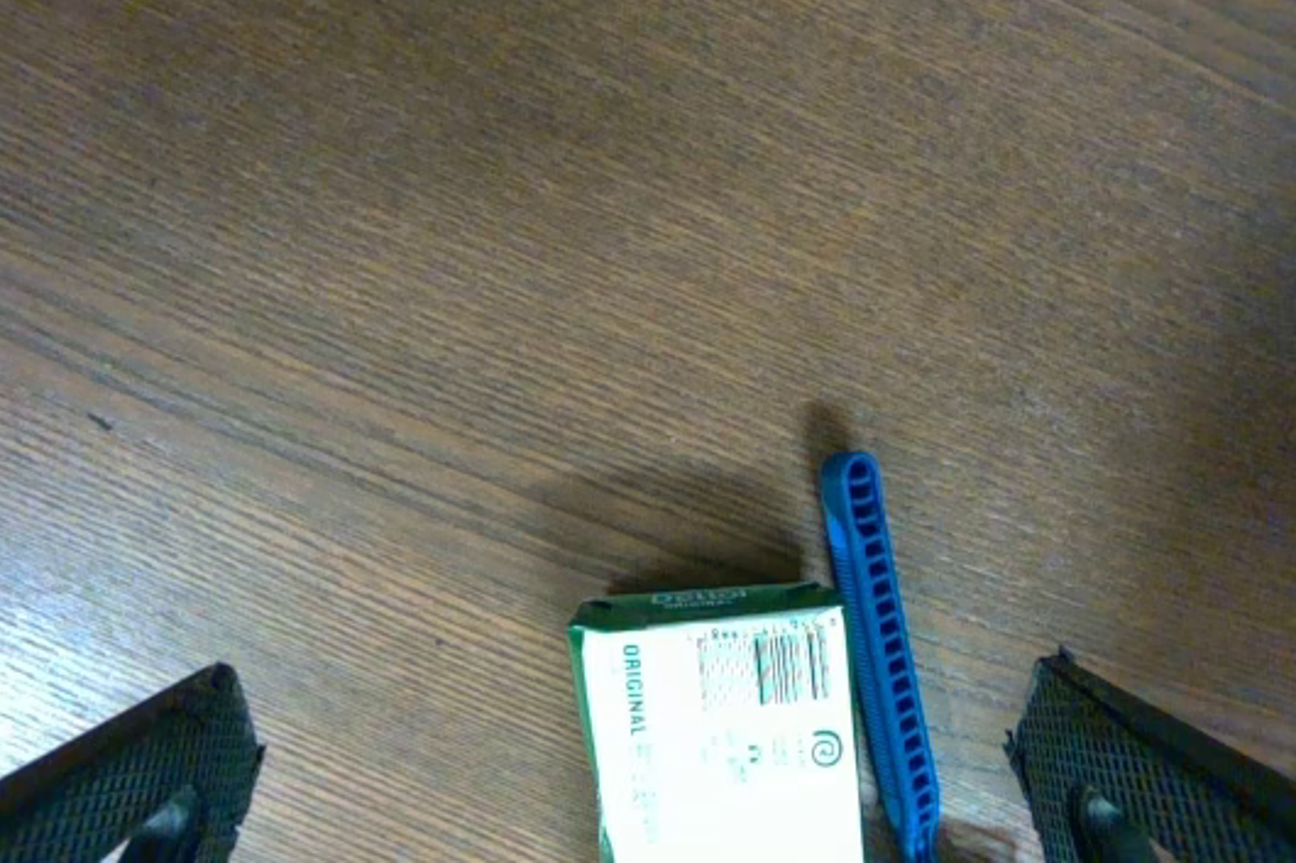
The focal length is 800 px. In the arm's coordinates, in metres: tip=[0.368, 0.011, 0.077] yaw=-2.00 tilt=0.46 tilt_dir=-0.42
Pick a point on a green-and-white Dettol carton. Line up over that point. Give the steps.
Green-and-white Dettol carton: pixel (715, 693)
Going straight down, the gripper lands at: (640, 571)
Gap right in the picture ≈ 0.015 m
Gap up in the picture ≈ -0.018 m
Picture right, in the arm's axes = (cos(yaw), sin(yaw)) = (cos(-2.00), sin(-2.00)) = (-0.416, -0.909)
Picture up, in the arm's axes = (-sin(yaw), cos(yaw)) = (0.909, -0.416)
Move = gap right × picture right + gap up × picture up = 0.015 × (-0.416, -0.909) + (-0.018) × (0.909, -0.416) = (-0.023, -0.006) m
Target = tip + move = (0.368, 0.011) + (-0.023, -0.006) = (0.345, 0.005) m
Length of the move = √((-0.023)² + (-0.006)²) = 0.024 m
Lined up already (within 0.02 m)? 0.024 ≥ 0.02, so no
